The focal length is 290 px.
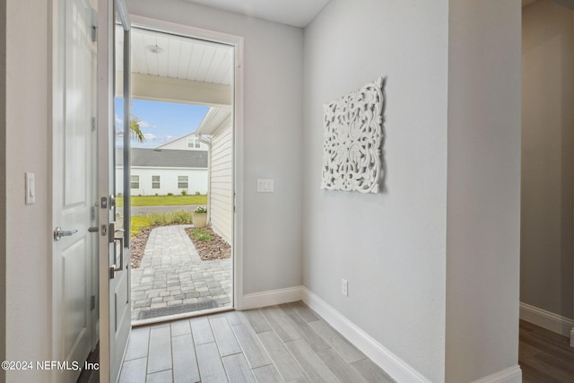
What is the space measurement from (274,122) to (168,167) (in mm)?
6343

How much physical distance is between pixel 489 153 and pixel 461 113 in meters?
0.29

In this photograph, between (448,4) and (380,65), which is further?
(380,65)

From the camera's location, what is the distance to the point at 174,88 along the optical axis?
4586 millimetres

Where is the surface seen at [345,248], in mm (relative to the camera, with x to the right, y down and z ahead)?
(470, 452, 2326)

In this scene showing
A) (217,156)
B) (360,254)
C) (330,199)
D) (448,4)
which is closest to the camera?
(448,4)

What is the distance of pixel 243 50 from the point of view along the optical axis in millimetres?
2734

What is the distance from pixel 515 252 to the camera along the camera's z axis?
5.47ft

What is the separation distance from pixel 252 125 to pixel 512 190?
2.07m

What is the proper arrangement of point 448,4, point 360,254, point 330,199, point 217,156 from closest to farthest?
point 448,4, point 360,254, point 330,199, point 217,156

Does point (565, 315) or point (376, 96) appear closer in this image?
point (376, 96)

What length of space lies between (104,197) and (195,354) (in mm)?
1285

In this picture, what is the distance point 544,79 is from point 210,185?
7.16 metres

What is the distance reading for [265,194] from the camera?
2.86 m

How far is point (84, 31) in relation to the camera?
75.7 inches

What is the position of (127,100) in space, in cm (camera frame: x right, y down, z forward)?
(-124, -71, 227)

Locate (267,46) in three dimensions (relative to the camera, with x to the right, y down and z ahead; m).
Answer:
(-0.19, -1.42, 2.84)

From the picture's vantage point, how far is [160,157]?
8.37 metres

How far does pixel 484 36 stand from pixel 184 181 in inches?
315

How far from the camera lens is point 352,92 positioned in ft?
7.23

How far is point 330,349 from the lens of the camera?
2.11 m

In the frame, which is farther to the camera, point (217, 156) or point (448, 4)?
point (217, 156)

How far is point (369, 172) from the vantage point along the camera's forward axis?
1.99 metres
